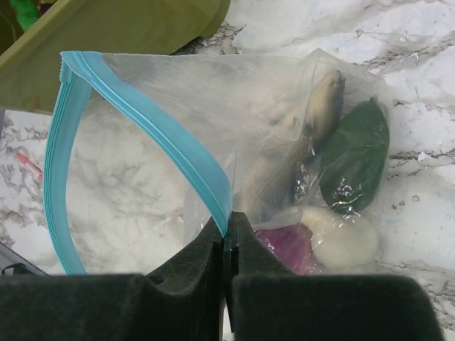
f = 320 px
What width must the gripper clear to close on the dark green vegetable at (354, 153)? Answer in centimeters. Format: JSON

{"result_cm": 5.2}

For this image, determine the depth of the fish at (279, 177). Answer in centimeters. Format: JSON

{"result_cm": 27.3}

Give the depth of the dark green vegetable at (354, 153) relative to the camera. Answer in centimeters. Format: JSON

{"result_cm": 26.6}

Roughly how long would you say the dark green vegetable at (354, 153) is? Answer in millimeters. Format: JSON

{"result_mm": 97}

